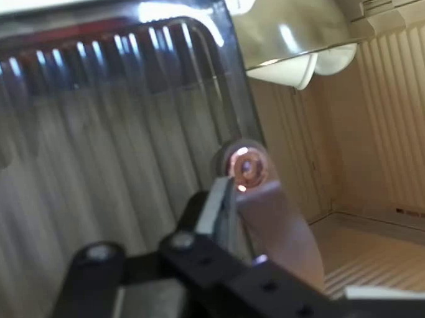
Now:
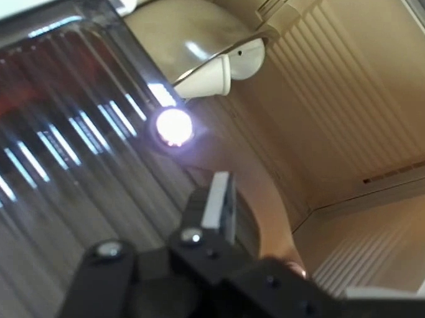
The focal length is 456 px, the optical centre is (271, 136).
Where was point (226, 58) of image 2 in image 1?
[315, 54]
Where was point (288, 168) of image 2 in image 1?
[327, 161]
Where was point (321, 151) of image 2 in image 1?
[367, 162]
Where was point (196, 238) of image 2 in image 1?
on the gripper
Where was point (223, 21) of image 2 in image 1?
[326, 12]
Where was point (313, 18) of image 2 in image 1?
[418, 34]
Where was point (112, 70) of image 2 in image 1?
[204, 81]
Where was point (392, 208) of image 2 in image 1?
[415, 249]
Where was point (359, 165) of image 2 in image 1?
[399, 193]
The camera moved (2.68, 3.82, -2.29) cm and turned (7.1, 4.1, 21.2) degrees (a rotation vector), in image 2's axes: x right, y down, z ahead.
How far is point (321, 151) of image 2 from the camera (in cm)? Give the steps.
In image 1: (367, 162)
Lens distortion: small
Without the rotation = (367, 162) rotated by (-7.1, -4.1, -21.2) degrees = (348, 187)
Disparity in y = 187 - 151 = 36 px
Pixels from centre = 187 - 136 = 51 px
Depth = (focal length * move down - pixels from centre * move ahead) / disparity = (456 * 3.82 - 51 * (-2.29)) / 36 = (1741.92 - (-116.79)) / 36 = 1858.71 / 36 = 51.6 cm
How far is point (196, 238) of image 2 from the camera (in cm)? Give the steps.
In image 1: it moves with the camera, so can't triangulate
Depth by eye: about 11.3 cm
